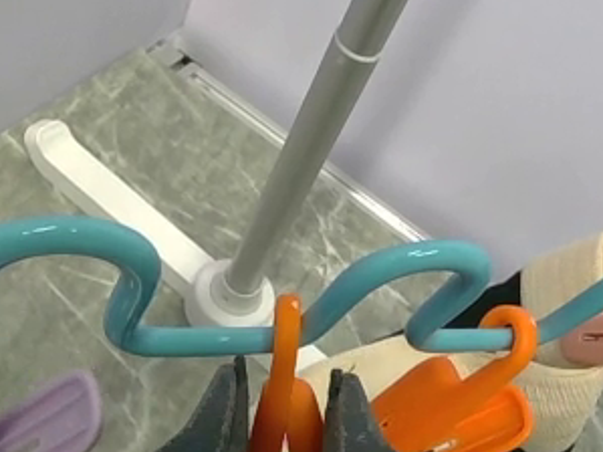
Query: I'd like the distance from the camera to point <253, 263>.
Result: I'd estimate 0.493 m.
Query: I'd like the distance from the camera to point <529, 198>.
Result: I'd estimate 0.671 m.
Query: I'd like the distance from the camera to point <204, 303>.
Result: I'd estimate 0.529 m.
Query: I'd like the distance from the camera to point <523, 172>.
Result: I'd estimate 0.662 m.
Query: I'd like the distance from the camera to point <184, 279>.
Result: I'd estimate 0.545 m.
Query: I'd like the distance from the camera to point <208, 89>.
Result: I'd estimate 0.718 m.
